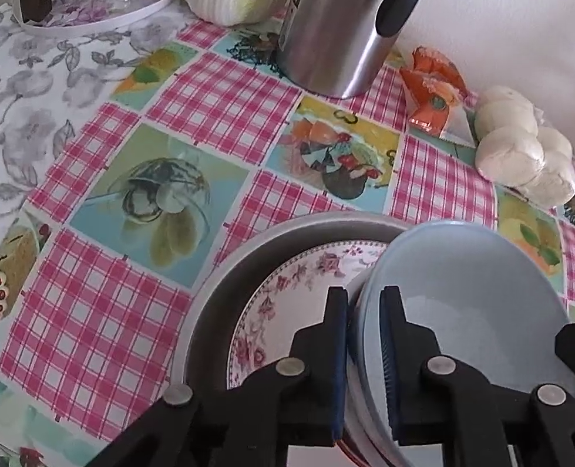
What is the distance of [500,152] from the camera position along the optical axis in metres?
0.33

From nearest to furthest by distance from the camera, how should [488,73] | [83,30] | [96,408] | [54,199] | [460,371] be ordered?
[460,371] → [96,408] → [54,199] → [83,30] → [488,73]

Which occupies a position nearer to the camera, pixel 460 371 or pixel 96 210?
pixel 460 371

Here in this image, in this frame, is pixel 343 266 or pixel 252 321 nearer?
pixel 252 321

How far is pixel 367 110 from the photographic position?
1.247ft

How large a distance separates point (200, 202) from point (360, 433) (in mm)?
222

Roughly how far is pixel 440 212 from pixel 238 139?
0.679 feet

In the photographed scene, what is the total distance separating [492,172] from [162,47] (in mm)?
405

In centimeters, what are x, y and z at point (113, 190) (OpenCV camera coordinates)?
(-14.3, -3.2, 26.8)

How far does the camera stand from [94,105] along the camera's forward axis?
298 mm

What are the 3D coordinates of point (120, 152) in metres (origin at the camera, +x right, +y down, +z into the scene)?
(-0.147, -0.066, 0.284)

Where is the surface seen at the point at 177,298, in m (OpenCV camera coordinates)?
(-0.079, 0.046, 0.245)

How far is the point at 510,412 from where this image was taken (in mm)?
59

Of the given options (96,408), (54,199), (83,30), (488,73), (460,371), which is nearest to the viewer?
(460,371)

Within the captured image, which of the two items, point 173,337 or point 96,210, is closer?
point 173,337

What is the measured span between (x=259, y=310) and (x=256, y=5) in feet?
1.09

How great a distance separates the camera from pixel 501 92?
0.37 m

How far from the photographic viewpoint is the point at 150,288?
0.24 m

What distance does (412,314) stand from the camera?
0.14 metres

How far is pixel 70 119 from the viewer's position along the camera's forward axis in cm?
28.6

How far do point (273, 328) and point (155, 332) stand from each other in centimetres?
8.6

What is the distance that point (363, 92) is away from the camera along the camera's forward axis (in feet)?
1.27

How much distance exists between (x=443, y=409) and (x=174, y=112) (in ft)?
1.05
